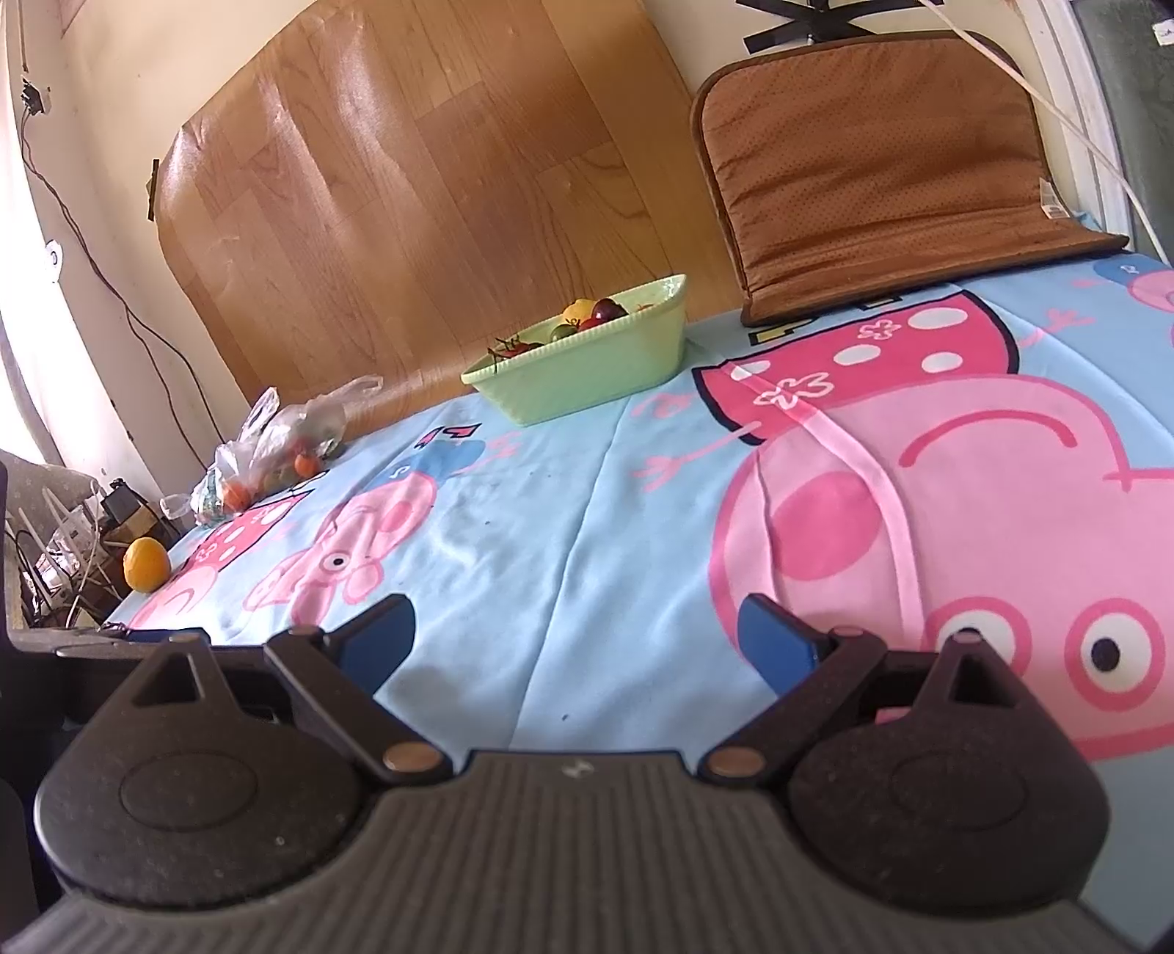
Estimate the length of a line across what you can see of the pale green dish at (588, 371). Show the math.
True size ≈ 15.5 cm
Opposite edges: (473, 388), (685, 323)
Apparent size = √((685 - 473)² + (388 - 323)²) = 222 px
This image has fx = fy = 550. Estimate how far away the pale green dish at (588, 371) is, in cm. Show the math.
Distance from the camera = focal length · true size / apparent size = 550 · 15.5 / 222 = 38.4 cm
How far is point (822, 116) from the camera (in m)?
0.390
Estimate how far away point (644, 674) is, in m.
0.157
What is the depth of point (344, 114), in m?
0.493
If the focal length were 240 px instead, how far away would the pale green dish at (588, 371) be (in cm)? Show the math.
Distance from the camera = focal length · true size / apparent size = 240 · 15.5 / 222 = 16.8 cm
